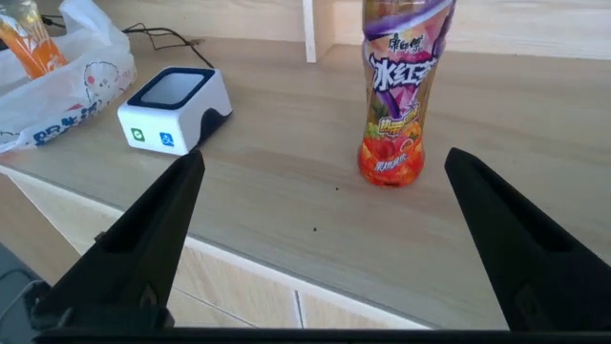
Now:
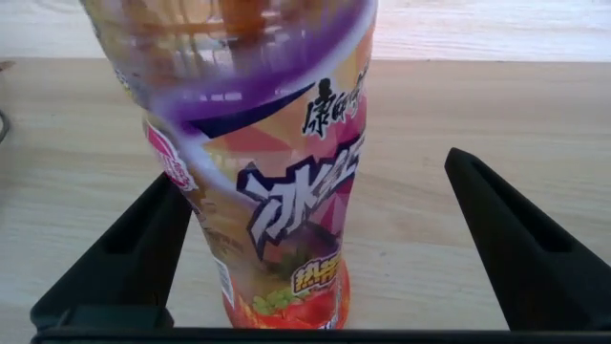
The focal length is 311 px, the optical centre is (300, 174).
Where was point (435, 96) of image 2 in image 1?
[517, 79]
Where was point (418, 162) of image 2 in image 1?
[496, 115]
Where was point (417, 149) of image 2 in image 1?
[496, 108]
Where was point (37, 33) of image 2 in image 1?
[225, 21]
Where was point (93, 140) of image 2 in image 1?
[274, 86]
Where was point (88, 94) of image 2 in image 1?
[262, 61]
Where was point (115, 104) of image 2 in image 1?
[282, 68]
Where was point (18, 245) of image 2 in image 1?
[251, 129]
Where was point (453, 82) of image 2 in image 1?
[535, 71]
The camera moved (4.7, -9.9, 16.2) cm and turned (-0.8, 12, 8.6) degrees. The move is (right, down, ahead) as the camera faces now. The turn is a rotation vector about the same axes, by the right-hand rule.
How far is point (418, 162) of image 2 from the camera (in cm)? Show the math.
In image 1: (496, 115)
Lens distortion: small
Corrected for the turn = (496, 115) rotated by (0.8, -12, -8.6) degrees = (405, 95)
Shift in y = 95 - 162 = -67 px
Pixels from centre = 95 - 174 = -79 px
Depth = (focal length × move down - pixels from centre × move ahead) / shift = (311 × (-9.9) - (-79) × 16.2) / (-67) = (-3078.9 - (-1279.8)) / (-67) = -1799.1 / (-67) = 26.9 cm
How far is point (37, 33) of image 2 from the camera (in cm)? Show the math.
In image 1: (225, 21)
Lens distortion: small
Corrected for the turn = (225, 21) rotated by (0.8, -12, -8.6) degrees = (125, 21)
Shift in x = 125 - 37 = 88 px
Pixels from centre = 125 - 300 = -175 px
Depth = (focal length × move right - pixels from centre × move ahead) / shift = (311 × 4.7 - (-175) × 16.2) / 88 = (1461.7 - (-2835)) / 88 = 4296.7 / 88 = 48.8 cm
